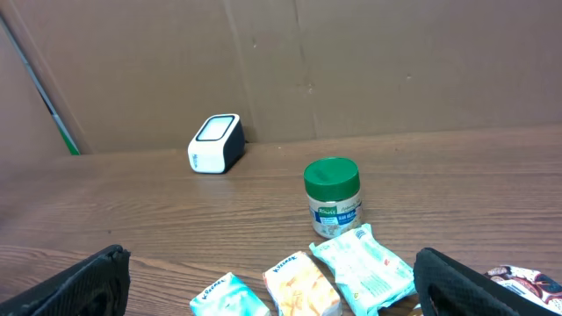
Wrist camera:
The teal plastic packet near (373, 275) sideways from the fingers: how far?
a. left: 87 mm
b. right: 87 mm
b. right: 87 mm
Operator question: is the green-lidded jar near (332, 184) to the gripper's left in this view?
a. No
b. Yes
a. No
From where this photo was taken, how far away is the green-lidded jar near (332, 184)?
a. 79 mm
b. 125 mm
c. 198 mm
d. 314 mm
d. 314 mm
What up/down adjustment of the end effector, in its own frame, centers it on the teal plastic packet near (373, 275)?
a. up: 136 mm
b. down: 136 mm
b. down: 136 mm
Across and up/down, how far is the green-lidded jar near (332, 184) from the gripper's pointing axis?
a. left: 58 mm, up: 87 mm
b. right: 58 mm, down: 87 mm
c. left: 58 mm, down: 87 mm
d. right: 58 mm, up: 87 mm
b. right: 58 mm, down: 87 mm
